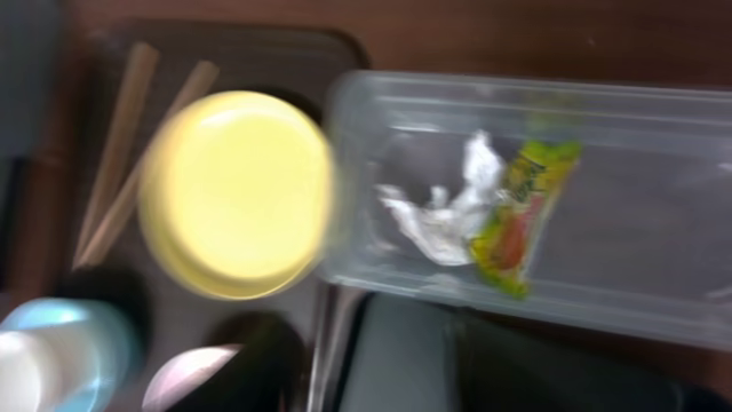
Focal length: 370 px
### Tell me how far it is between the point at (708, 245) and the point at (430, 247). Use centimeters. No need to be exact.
21 cm

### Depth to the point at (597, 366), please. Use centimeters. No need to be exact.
29 cm

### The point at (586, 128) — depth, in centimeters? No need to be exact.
27 cm

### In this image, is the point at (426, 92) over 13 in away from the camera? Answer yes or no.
no

